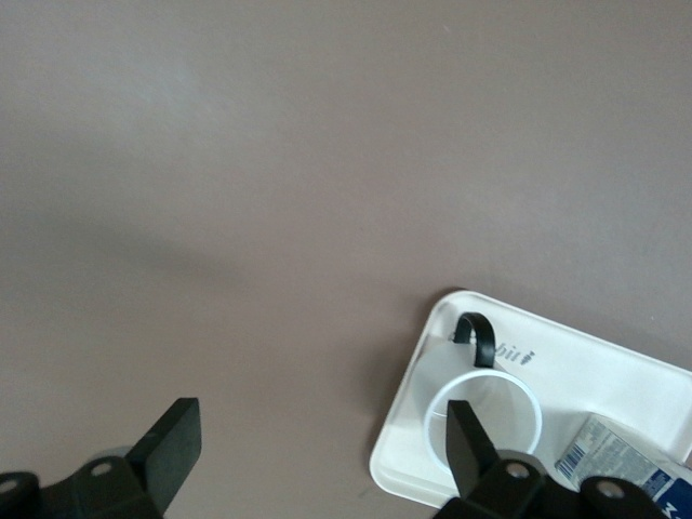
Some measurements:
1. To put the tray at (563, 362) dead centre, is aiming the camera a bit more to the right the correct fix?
Yes.
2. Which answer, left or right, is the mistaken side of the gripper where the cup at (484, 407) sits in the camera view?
Left.
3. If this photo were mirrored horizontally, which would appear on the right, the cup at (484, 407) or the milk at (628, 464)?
The cup.
